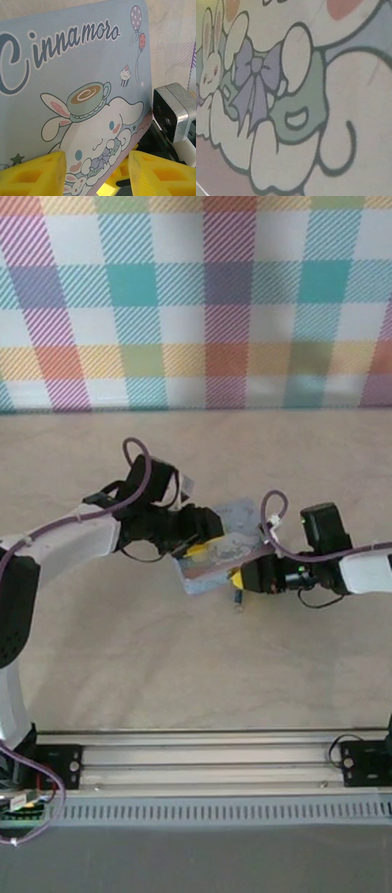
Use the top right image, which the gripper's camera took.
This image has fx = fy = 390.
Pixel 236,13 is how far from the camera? 0.091 m
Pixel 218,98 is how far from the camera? 0.093 m
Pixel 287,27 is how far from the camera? 0.072 m
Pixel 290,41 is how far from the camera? 0.071 m
